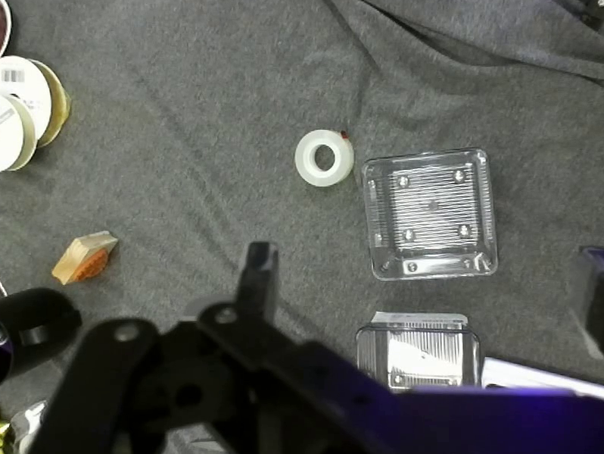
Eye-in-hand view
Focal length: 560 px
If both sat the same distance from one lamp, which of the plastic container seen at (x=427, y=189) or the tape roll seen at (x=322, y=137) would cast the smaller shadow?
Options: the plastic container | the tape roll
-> the tape roll
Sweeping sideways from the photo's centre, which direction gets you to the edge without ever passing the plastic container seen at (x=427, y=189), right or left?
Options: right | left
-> left
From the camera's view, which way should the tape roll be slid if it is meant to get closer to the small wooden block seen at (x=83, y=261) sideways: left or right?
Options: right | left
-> left
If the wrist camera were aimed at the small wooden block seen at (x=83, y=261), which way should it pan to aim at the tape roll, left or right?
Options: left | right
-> right
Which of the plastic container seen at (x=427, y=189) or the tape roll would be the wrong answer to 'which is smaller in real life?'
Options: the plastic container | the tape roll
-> the plastic container
